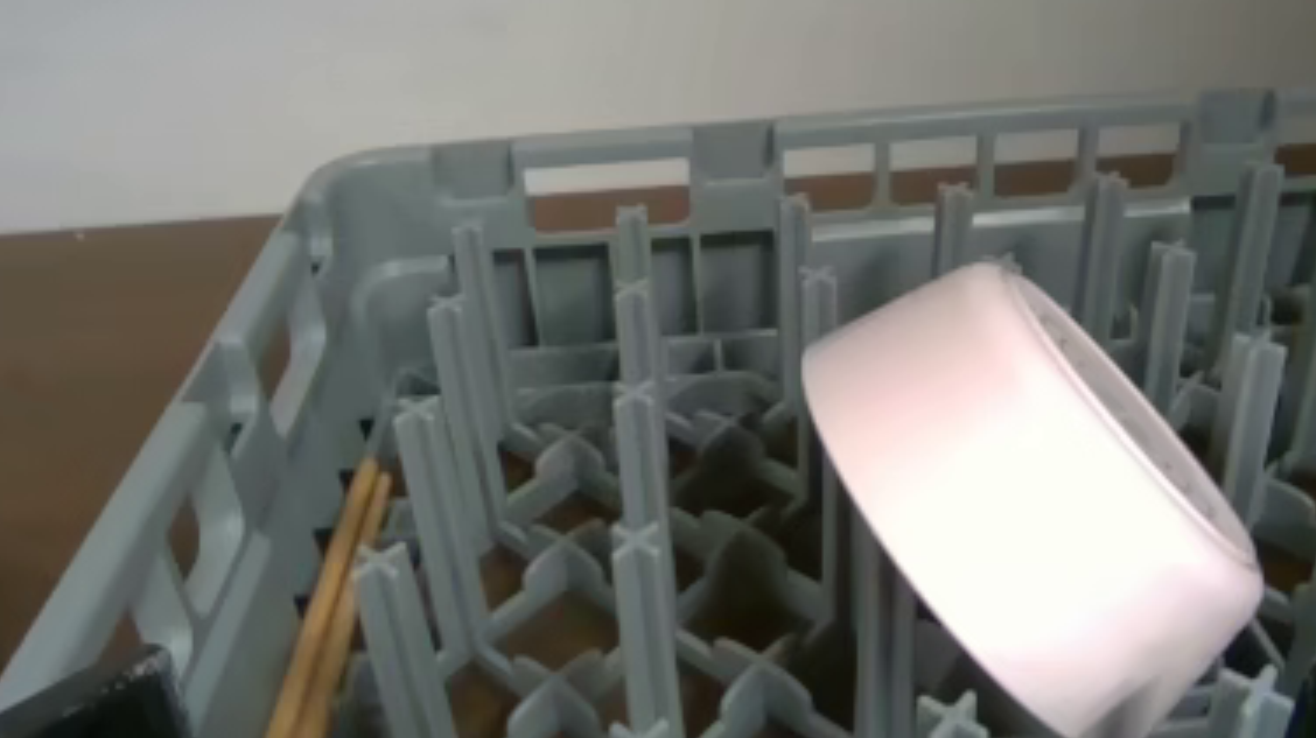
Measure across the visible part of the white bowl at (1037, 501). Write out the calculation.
Actual span ~ 10.0 cm
Edges: (874, 313), (1191, 682)
Span in the image = sqrt((1191 - 874)**2 + (682 - 313)**2) = 486 px
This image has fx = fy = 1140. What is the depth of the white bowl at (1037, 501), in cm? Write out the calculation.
Distance from the camera = focal length * actual span / span in the image = 1140 * 10.0 / 486 = 23.5 cm
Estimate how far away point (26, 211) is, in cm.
61.9
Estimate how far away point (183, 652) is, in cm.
24.6
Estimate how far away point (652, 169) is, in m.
0.45
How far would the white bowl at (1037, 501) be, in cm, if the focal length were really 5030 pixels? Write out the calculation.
Distance from the camera = focal length * actual span / span in the image = 5030 * 10.0 / 486 = 103.5 cm
